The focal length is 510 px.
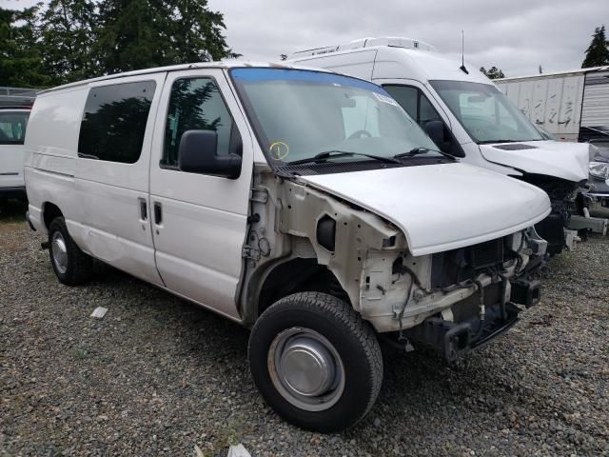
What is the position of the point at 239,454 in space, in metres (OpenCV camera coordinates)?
(-0.35, 1.22, 2.75)

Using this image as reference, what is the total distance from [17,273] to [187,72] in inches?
157

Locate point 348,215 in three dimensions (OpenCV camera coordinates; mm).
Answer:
(224, -65, 2576)

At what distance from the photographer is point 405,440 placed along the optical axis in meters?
2.96

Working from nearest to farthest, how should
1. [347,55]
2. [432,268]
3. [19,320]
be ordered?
1. [432,268]
2. [19,320]
3. [347,55]

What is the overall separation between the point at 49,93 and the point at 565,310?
5.88 m

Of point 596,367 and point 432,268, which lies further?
point 596,367

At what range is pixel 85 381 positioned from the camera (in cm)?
356

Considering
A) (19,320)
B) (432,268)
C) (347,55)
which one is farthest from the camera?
(347,55)

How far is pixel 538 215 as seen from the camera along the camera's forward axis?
3240 mm

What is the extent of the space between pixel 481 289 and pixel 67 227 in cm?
410

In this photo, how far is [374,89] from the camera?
13.9 ft

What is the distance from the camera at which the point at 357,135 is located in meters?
3.52

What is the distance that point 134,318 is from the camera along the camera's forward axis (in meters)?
4.68

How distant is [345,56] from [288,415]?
5336 mm

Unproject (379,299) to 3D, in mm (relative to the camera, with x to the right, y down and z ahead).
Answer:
(380, 360, 2582)

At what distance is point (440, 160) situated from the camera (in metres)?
3.76

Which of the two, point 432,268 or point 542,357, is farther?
point 542,357

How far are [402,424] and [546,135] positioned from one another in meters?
5.38

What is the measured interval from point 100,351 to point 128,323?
57cm

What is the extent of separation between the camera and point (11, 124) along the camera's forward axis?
987cm

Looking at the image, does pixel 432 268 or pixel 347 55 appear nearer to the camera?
pixel 432 268

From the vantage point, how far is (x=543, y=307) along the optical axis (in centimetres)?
511
